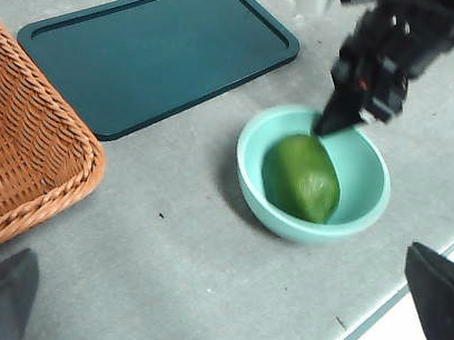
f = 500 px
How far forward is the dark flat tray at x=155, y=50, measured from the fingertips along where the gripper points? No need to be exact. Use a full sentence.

Projected onto the approach axis, the distance from the fingertips to the dark flat tray at x=155, y=50 comes to 16 inches.

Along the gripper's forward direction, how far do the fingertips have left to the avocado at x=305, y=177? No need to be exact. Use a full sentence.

The remaining forward travel before the fingers are even with the avocado at x=305, y=177 is 10 inches.

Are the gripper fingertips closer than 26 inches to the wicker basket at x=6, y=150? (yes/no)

Yes.

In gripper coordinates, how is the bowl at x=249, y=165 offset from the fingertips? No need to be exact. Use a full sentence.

Shift 1 inch to the right, 4 inches down and 11 inches forward.

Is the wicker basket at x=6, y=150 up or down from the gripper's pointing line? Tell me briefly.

Move the gripper down.

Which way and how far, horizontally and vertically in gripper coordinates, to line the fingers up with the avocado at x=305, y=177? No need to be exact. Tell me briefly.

Move 2 inches to the right and 4 inches down.

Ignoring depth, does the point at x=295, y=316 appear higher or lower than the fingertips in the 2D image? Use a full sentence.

The point at x=295, y=316 is lower in the 2D image.

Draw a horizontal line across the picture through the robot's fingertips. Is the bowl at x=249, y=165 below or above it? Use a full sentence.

In the picture, the bowl at x=249, y=165 is above the robot's fingertips.

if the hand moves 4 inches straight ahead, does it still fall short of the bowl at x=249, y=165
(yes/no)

Yes.

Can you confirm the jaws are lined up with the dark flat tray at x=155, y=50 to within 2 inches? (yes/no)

No.

